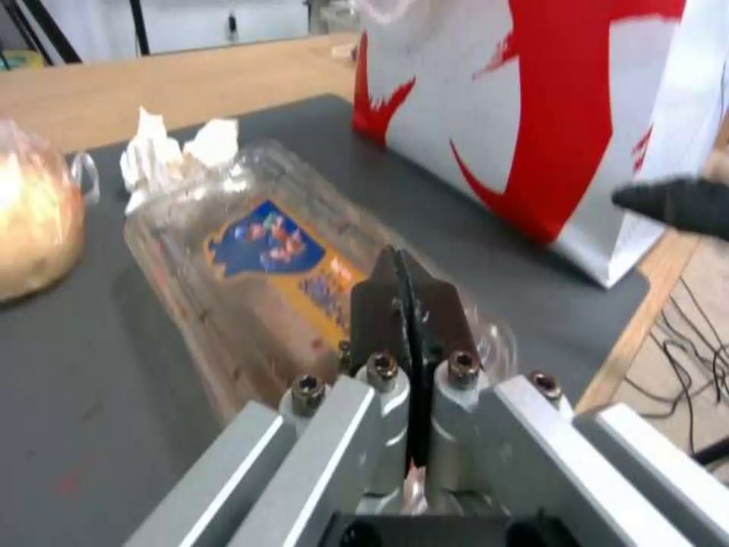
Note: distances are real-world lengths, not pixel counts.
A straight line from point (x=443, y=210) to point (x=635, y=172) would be 13.4 cm long.
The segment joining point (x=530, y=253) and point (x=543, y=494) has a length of 23.8 cm.
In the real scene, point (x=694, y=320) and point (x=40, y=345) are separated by 187.7 cm, point to point.
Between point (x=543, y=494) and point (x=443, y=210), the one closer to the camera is point (x=543, y=494).
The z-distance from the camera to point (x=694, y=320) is 139.4 cm.
